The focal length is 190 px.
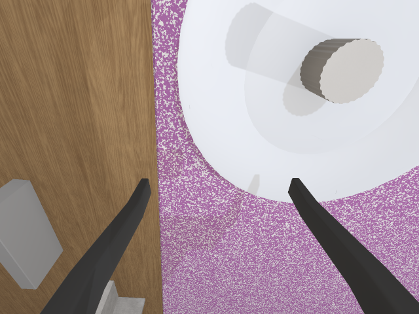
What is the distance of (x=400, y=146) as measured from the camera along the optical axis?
16.9 cm

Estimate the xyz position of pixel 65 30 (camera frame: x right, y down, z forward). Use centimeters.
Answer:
(-59.5, -52.7, 79.4)

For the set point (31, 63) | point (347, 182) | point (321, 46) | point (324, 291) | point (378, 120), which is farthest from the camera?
point (31, 63)

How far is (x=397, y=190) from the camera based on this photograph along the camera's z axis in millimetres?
211

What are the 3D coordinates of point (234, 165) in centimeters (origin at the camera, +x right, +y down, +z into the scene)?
(2.3, 0.8, 17.6)

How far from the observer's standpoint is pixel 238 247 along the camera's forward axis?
10.46 inches

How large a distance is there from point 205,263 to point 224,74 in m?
0.263

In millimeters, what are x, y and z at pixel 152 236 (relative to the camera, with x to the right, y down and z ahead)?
(-445, 619, 1492)

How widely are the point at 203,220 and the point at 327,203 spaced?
0.477 feet

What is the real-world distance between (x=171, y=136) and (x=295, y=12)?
130 millimetres

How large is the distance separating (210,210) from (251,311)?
0.289 m

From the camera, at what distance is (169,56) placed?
143 mm

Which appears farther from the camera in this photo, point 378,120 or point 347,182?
point 347,182

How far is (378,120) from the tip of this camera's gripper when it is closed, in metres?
0.150

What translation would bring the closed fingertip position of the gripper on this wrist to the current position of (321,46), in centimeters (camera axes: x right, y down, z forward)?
(6.7, -9.5, -0.6)

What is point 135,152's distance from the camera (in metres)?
1.100

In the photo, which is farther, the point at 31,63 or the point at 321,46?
the point at 31,63

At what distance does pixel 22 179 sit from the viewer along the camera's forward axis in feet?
3.942

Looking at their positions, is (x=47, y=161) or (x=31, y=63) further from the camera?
(x=47, y=161)

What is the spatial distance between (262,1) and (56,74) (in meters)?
1.100

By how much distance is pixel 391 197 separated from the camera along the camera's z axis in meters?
0.217

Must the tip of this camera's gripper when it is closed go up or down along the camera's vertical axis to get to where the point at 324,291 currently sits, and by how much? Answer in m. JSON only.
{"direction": "down", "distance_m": 0.211}

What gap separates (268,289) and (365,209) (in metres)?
0.212

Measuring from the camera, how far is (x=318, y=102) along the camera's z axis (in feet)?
0.515

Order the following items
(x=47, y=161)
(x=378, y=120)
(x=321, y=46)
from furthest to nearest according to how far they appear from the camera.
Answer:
(x=47, y=161) → (x=378, y=120) → (x=321, y=46)

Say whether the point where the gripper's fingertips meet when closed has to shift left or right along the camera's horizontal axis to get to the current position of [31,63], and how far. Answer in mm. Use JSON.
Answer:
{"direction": "left", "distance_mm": 804}

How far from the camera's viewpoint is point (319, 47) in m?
0.130
